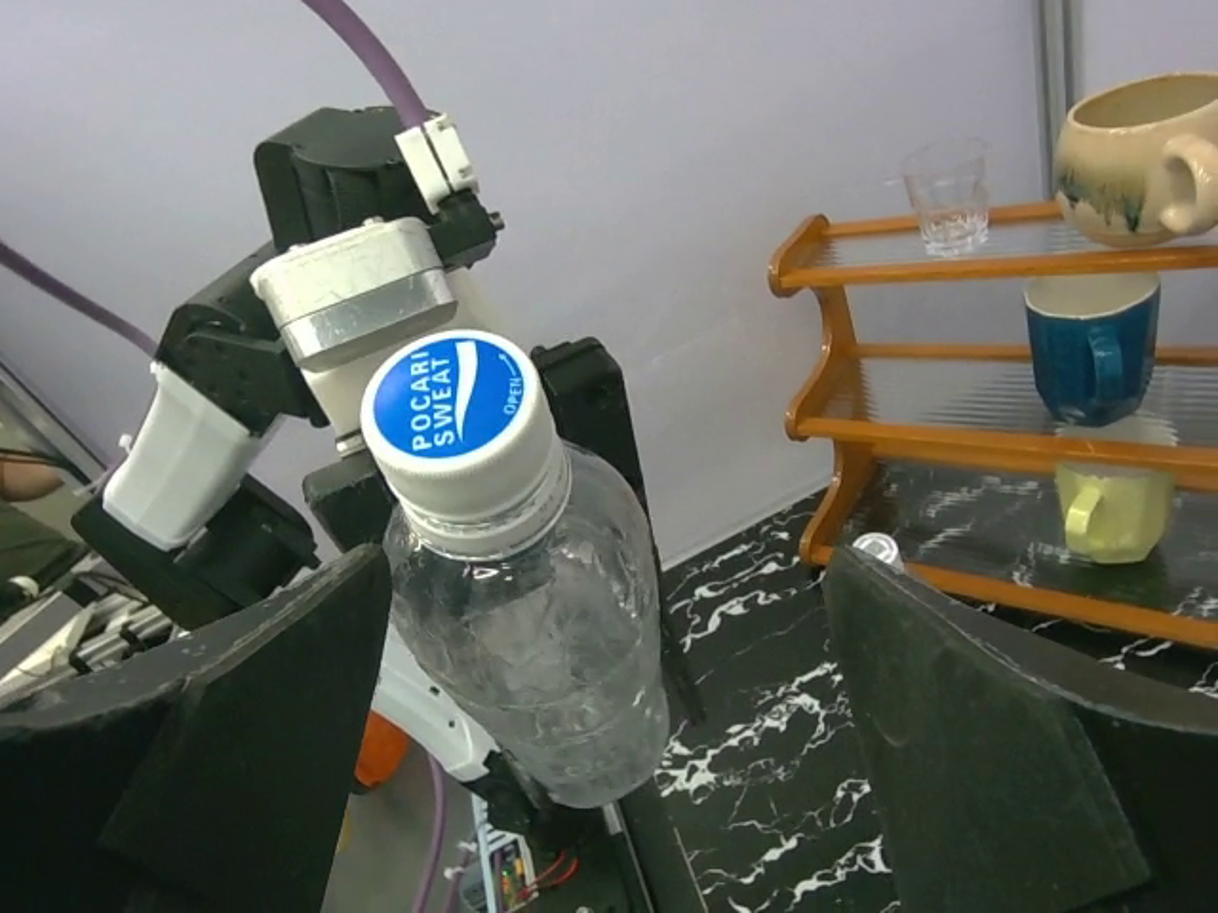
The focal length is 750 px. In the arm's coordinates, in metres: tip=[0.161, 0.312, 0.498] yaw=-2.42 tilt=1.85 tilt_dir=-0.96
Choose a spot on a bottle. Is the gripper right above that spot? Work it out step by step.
Bottle: pixel (518, 541)
Spot straight below the gripper: (607, 561)
Error right in the picture ≈ -0.011 m
Error up in the picture ≈ -0.009 m (measured parallel to the ground, though from here the point appears above the landing spot)
Picture right, in the arm's axes = (cos(yaw), sin(yaw)) = (cos(-2.42), sin(-2.42)) = (-0.751, -0.661)
Picture up, in the arm's axes = (-sin(yaw), cos(yaw)) = (0.661, -0.751)
Move = error right × picture right + error up × picture up = -0.011 × (-0.751, -0.661) + (-0.009) × (0.661, -0.751) = (0.002, 0.014) m
Goal = tip + move = (0.161, 0.312) + (0.002, 0.014) = (0.163, 0.326) m
Length of the move = √(0.002² + 0.014²) = 0.014 m
Lined up (within 0.02 m)? 0.014 < 0.02, so yes
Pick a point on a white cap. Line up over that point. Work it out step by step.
White cap: pixel (463, 442)
Spot straight below the gripper: (607, 561)
Error right in the picture ≈ -0.005 m
Error up in the picture ≈ -0.019 m (measured parallel to the ground, though from here the point appears above the landing spot)
Picture right, in the arm's axes = (cos(yaw), sin(yaw)) = (cos(-2.42), sin(-2.42)) = (-0.751, -0.661)
Picture up, in the arm's axes = (-sin(yaw), cos(yaw)) = (0.661, -0.751)
Move = error right × picture right + error up × picture up = -0.005 × (-0.751, -0.661) + (-0.019) × (0.661, -0.751) = (-0.009, 0.018) m
Goal = tip + move = (0.161, 0.312) + (-0.009, 0.018) = (0.152, 0.330) m
Length of the move = √((-0.009)² + 0.018²) = 0.02012 m
Lined up already (within 0.02 m)? 0.02012 ≥ 0.02, so no
